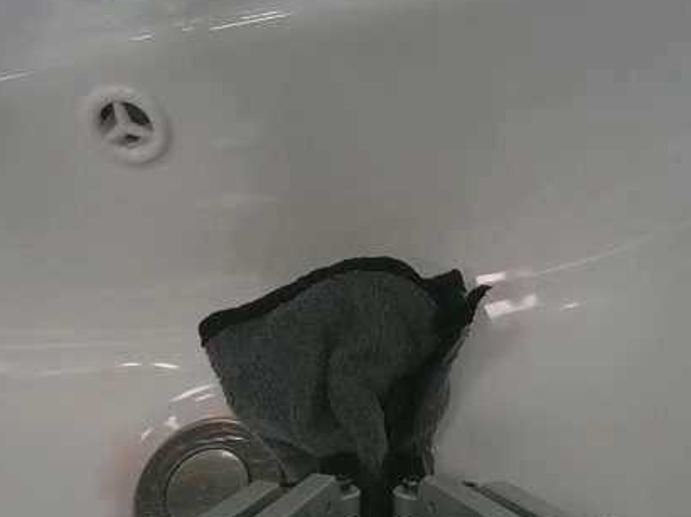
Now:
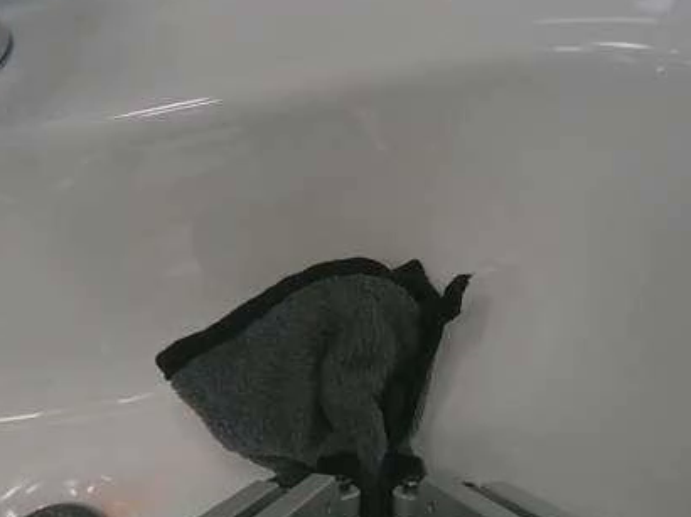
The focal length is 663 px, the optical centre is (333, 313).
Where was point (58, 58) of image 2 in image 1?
out of view
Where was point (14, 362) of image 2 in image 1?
[174, 271]
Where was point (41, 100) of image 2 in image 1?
out of view
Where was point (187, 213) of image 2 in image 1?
[384, 112]
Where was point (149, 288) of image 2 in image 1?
[327, 195]
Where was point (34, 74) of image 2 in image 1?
out of view
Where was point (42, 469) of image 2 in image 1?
[197, 380]
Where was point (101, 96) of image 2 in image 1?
out of view
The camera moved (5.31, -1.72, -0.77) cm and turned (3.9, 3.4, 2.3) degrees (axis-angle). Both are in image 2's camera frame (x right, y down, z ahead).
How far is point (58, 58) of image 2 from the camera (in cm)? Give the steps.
Match in image 1: out of view, so can't triangulate
Estimated depth ~ 24.1 cm
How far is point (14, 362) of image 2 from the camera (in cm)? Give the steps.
Match in image 1: (174, 271)
Lens distortion: small
Without the rotation = (174, 271) rotated by (-3.9, -3.4, -2.3) degrees = (131, 323)
Shift in x = 131 - 14 = 117 px
Pixels from centre = 131 - 333 = -202 px
Depth = (focal length * move right - pixels from centre * move ahead) / shift = (663 * 5.31 - (-202) * (-0.77)) / 117 = (3520.53 - 155.54) / 117 = 3364.99 / 117 = 28.8 cm
